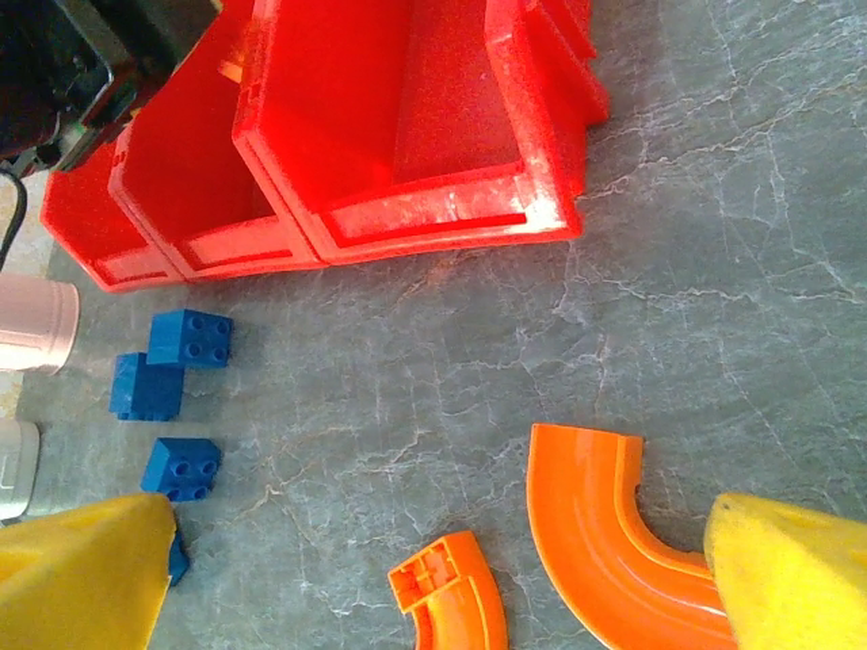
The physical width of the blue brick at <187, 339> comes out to 3.3 centimeters.
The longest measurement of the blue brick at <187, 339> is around 4.7 centimeters.
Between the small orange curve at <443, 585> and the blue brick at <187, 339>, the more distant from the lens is the blue brick.
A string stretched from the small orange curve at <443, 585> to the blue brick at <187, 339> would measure 20.8 centimeters.
